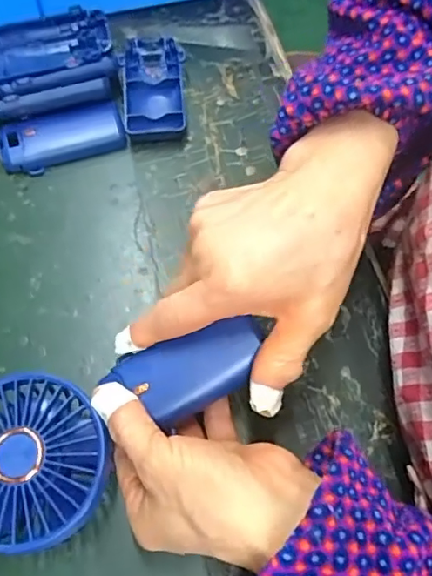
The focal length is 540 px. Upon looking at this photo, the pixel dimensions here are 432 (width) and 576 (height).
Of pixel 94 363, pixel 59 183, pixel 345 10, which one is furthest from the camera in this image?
pixel 59 183

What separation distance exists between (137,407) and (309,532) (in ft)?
0.328

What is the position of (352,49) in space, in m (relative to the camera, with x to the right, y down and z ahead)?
(0.069, -0.124, 0.292)

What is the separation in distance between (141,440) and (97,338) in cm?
10.9

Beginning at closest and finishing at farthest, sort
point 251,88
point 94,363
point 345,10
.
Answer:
point 345,10 → point 94,363 → point 251,88

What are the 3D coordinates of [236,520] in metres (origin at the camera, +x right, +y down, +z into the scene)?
(0.008, 0.097, 0.223)

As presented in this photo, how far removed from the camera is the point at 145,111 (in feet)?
1.356

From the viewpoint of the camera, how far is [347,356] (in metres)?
0.342

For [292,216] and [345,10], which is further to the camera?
[345,10]

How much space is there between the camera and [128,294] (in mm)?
356

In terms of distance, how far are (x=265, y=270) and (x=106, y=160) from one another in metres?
0.206

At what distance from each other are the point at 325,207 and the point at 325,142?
4.2 cm

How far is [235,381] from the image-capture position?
281 millimetres

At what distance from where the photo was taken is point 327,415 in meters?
0.325

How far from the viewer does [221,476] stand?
0.233m

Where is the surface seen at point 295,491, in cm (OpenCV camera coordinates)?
(3.3, 8.9, 23.6)

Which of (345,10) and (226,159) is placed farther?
(226,159)

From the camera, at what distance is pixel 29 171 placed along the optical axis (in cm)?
39.6

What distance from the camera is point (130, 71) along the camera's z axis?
431mm

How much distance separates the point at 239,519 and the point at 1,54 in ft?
1.267

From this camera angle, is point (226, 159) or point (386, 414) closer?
point (386, 414)

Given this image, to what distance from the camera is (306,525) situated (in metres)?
0.210

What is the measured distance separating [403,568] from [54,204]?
31.1 centimetres
